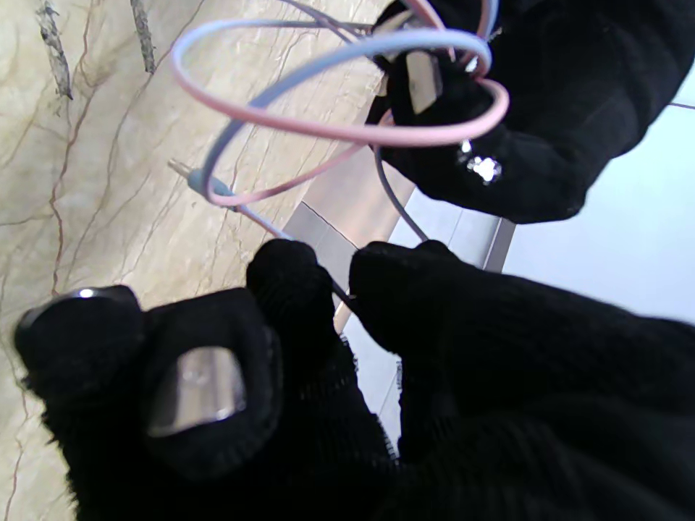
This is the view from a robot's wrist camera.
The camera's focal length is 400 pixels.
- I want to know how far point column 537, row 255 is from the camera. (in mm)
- about 618 mm
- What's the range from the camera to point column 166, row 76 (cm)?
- about 24.5 cm
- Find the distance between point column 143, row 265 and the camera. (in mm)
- about 299 mm
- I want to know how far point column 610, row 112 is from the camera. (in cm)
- about 10.8 cm
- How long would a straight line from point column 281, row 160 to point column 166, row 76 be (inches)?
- about 8.4 in
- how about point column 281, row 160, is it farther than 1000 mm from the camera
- no
